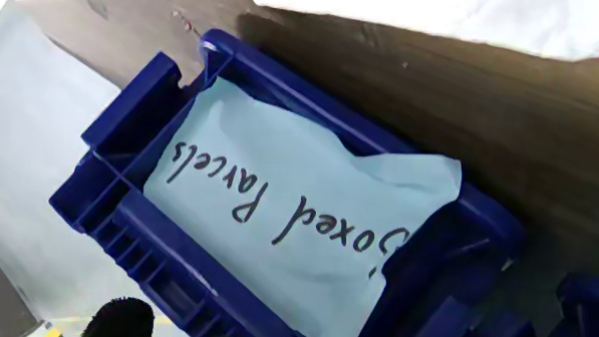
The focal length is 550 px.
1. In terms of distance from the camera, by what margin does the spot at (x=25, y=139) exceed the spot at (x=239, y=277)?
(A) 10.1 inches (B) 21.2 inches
B
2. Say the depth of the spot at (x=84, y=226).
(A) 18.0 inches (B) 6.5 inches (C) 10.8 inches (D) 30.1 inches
C
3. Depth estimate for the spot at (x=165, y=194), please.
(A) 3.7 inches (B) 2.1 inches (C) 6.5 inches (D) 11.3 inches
D
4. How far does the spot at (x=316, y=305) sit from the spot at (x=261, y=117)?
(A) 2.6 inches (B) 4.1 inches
B
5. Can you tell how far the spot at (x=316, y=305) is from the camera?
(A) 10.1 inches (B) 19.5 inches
A
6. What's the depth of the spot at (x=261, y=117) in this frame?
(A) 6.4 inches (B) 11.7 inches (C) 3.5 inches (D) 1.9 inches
B
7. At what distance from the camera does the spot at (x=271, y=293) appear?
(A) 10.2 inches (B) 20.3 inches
A
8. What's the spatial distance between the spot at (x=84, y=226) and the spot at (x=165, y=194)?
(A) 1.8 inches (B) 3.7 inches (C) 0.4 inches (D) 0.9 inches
A
